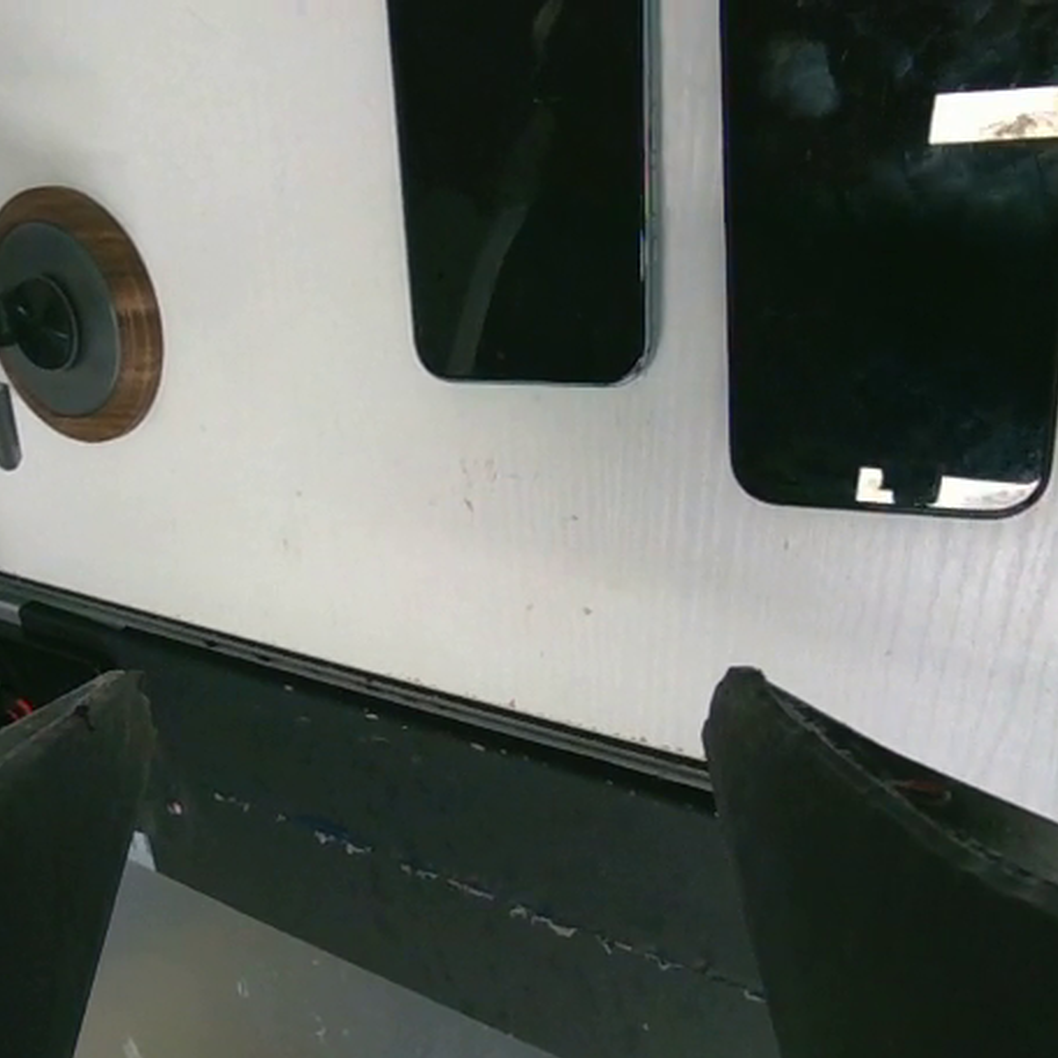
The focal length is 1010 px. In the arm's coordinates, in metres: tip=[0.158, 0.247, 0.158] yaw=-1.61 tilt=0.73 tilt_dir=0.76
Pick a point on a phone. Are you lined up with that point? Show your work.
Phone: pixel (518, 70)
Where the gripper would land if lowered vertically: (732, 457)
Error right in the image ≈ -0.063 m
Error up in the image ≈ 0.092 m
Image right, in the arm's axes = (cos(yaw), sin(yaw)) = (cos(-1.61), sin(-1.61)) = (-0.039, -0.999)
Image up, in the arm's axes = (-sin(yaw), cos(yaw)) = (0.999, -0.039)
Move = error right · image right + error up · image up = -0.063 · (-0.039, -0.999) + 0.092 · (0.999, -0.039) = (0.094, 0.059) m
Target = tip + move = (0.158, 0.247) + (0.094, 0.059) = (0.252, 0.306) m
Distance to move = √(0.094² + 0.059²) = 0.111 m
Lined up (within 0.02 m)? 0.111 ≥ 0.02, so no
